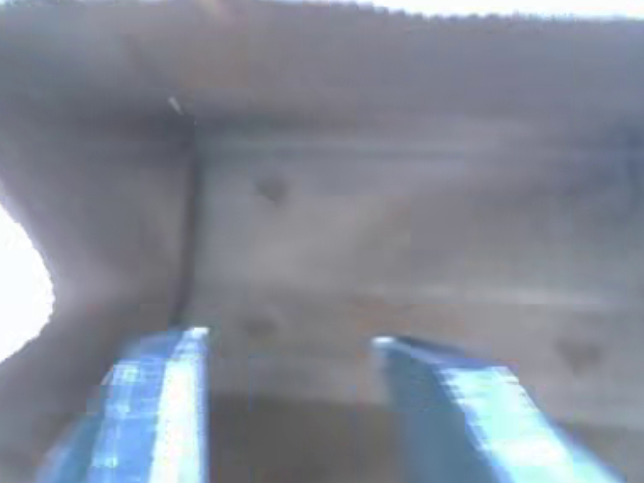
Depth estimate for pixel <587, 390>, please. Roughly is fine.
17cm

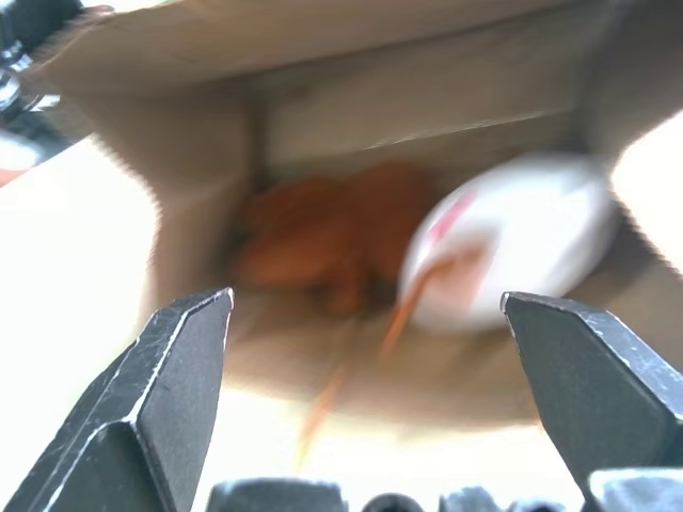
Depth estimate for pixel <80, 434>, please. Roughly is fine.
5cm

